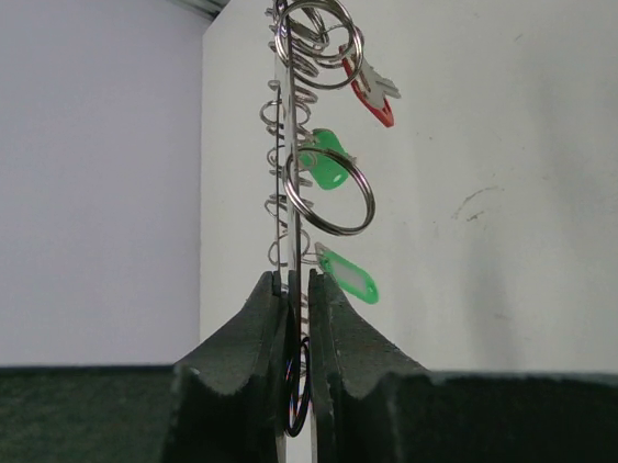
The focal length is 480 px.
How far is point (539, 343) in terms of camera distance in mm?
317

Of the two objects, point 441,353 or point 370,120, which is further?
point 370,120

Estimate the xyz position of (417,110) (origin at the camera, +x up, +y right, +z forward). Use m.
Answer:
(0.111, 0.099, 0.434)

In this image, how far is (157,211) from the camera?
706 mm

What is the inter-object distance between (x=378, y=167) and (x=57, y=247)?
423 mm

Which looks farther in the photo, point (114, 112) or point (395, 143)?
point (114, 112)

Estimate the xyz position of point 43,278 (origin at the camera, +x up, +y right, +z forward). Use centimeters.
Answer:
(-5.8, -32.9, 58.9)

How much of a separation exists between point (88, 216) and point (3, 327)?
0.169m

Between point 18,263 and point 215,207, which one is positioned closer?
point 18,263

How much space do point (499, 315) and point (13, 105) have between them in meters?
0.626

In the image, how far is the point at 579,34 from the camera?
1.073 feet

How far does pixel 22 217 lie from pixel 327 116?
398 millimetres

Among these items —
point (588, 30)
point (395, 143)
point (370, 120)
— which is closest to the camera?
point (588, 30)

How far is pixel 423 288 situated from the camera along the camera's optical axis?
0.400m

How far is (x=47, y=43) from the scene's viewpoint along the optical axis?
2.139 feet

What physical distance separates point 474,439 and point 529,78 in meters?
0.380

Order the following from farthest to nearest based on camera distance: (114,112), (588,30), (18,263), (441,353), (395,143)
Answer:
(114,112), (18,263), (395,143), (441,353), (588,30)

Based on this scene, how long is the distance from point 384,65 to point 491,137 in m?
0.157

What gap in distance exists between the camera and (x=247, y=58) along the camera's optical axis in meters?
0.714

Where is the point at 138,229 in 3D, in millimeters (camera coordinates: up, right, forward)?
(3, -243, 681)

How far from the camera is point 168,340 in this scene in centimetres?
67.0

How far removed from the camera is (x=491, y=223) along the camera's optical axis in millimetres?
359

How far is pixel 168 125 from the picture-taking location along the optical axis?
0.747 meters
